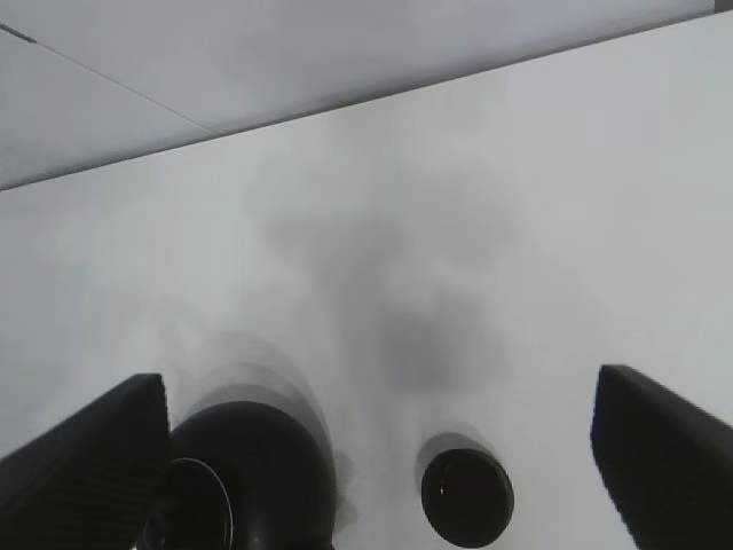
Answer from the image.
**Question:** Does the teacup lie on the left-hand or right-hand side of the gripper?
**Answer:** Right.

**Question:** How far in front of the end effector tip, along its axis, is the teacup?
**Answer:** Roughly 6.1 in.

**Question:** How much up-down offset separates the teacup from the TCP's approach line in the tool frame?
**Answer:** 6.9 in down.

